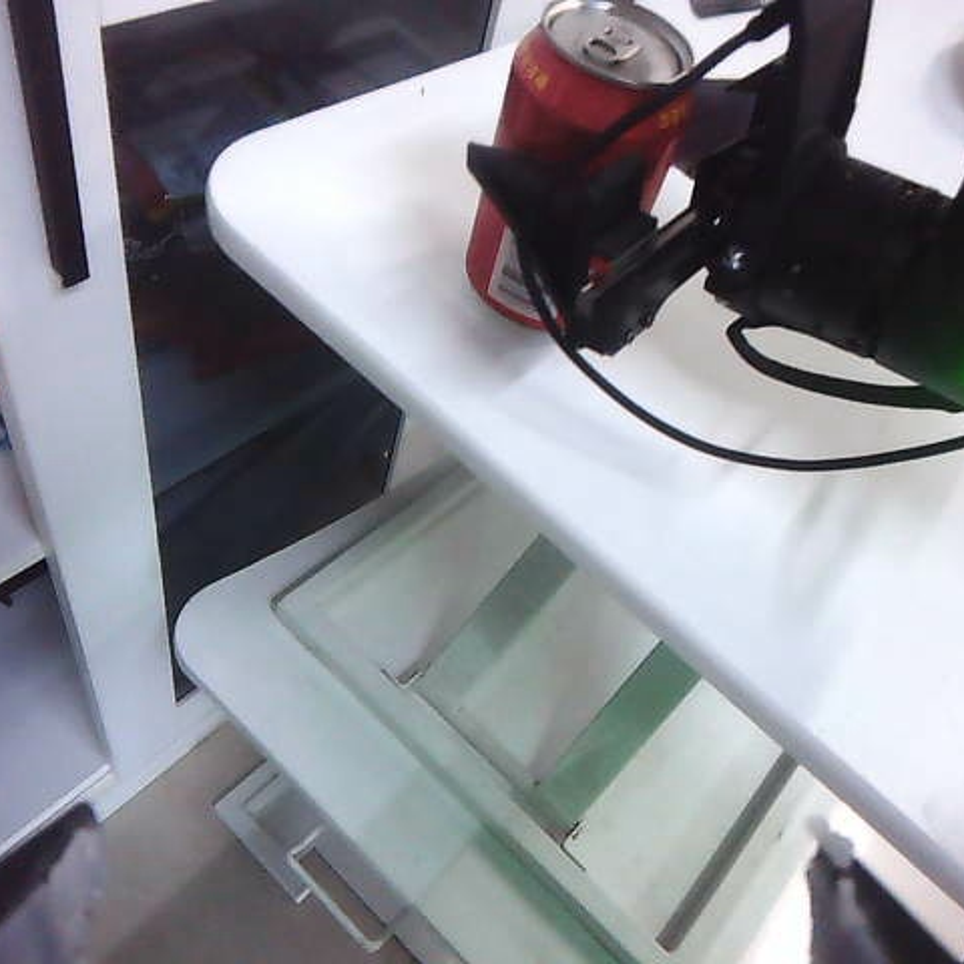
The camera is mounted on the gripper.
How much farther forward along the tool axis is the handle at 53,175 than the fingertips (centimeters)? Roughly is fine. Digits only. 31
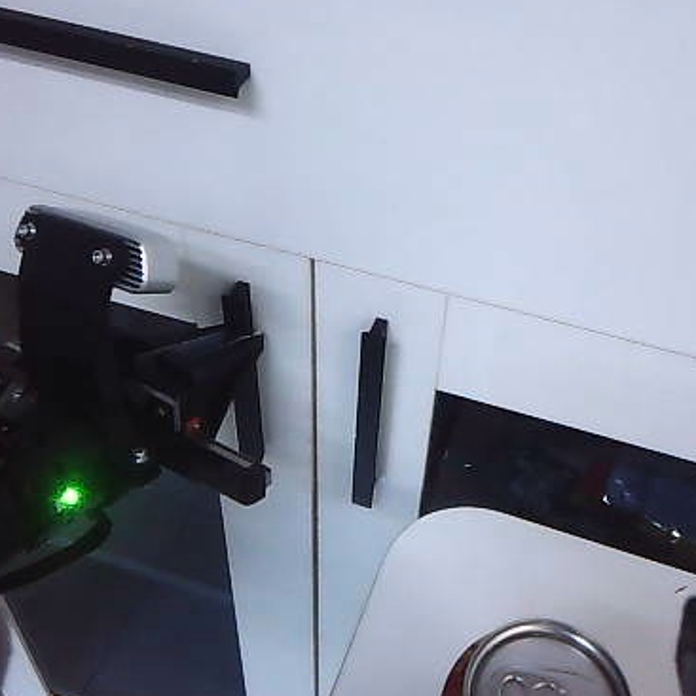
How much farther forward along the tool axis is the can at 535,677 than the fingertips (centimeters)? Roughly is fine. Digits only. 11
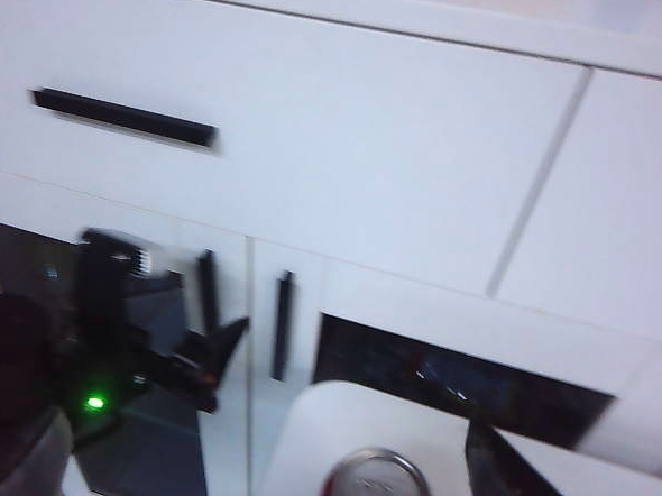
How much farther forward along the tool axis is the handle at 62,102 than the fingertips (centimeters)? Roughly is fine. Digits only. 31
